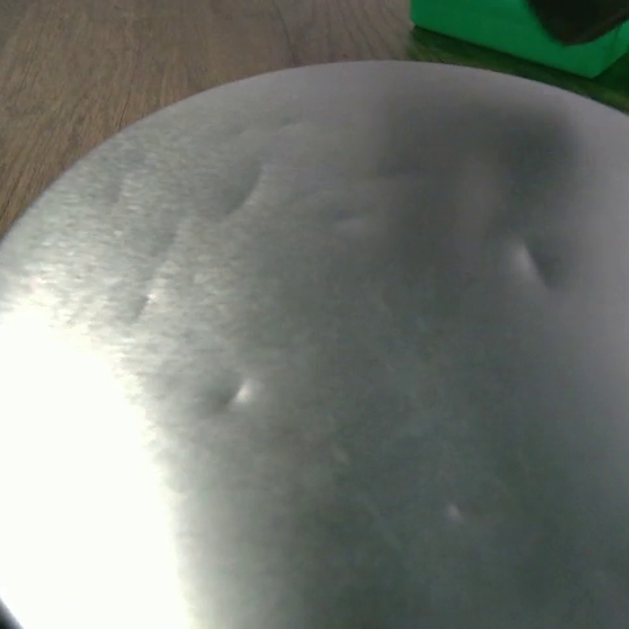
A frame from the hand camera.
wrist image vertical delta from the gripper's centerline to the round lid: 50 millimetres up
